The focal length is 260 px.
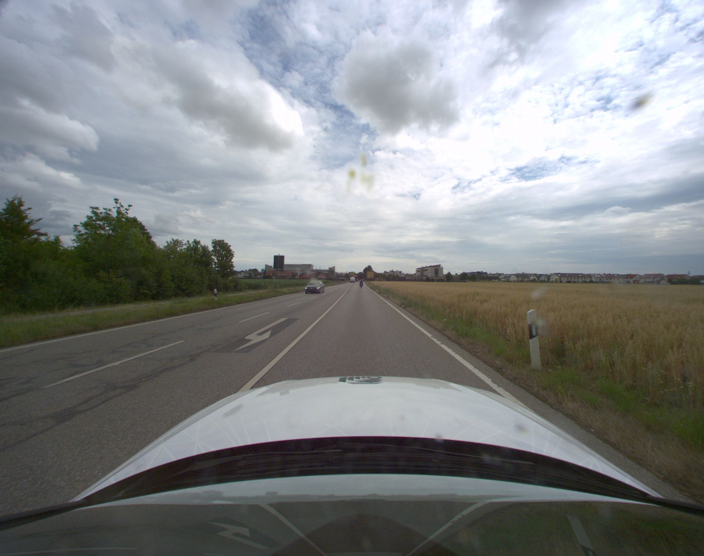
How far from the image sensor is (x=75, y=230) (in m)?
17.6

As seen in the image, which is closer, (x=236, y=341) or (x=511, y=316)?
(x=236, y=341)

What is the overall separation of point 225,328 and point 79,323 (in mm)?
4470

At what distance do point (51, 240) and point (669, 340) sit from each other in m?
29.3

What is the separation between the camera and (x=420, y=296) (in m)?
17.8

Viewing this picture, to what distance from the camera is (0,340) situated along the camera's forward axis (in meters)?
6.37

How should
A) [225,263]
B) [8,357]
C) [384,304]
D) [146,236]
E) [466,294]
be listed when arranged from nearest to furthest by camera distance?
1. [8,357]
2. [466,294]
3. [384,304]
4. [146,236]
5. [225,263]

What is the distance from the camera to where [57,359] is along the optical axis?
527 cm

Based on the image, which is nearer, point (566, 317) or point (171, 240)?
point (566, 317)

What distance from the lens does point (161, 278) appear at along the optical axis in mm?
20558

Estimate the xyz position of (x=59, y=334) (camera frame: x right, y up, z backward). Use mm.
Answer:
(-8435, -1608, -7466)

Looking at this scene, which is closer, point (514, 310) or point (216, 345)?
point (216, 345)

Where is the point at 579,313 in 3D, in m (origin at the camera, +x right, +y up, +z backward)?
(4.96, -0.82, -5.87)

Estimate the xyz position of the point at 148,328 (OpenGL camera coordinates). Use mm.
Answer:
(-6952, -1722, -8798)

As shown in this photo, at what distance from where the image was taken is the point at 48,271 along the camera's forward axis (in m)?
13.5

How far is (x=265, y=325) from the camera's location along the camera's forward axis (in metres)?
8.94

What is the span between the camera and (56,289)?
1402 centimetres

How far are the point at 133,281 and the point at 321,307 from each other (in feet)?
49.8

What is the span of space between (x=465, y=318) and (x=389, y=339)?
356cm

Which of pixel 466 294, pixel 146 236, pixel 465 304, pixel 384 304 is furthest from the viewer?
pixel 146 236

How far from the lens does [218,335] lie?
749 cm

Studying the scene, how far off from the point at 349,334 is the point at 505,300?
18.6ft

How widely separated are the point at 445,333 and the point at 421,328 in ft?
3.37
